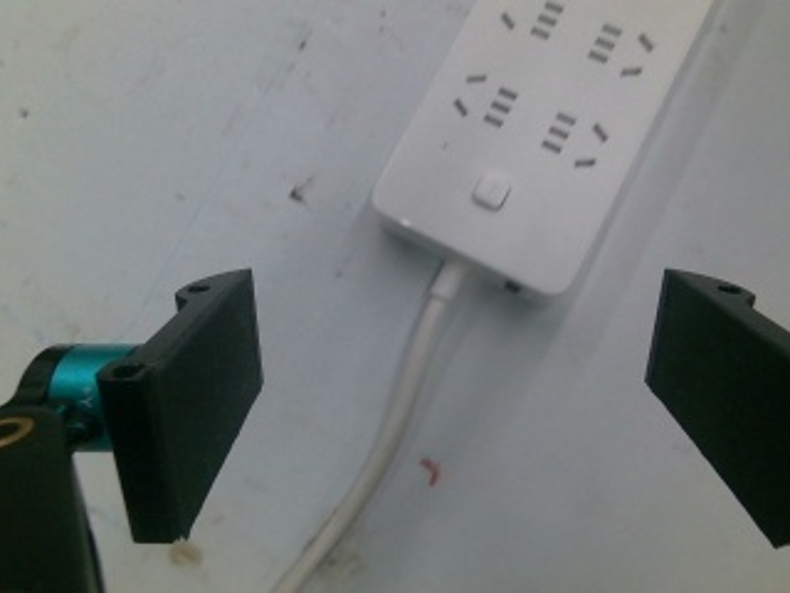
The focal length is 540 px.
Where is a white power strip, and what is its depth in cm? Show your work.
Location: (522, 142)
Opposite edges: (446, 61), (635, 158)
Size in pixels = sqrt((635 - 446)**2 + (158 - 61)**2) = 212 px
Real size ~ 8.4 cm
Depth = focal length * real size / size in pixels = 540 * 8.4 / 212 = 21.4 cm
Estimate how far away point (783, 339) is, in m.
0.077
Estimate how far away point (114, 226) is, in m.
0.256
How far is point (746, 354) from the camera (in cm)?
8.1
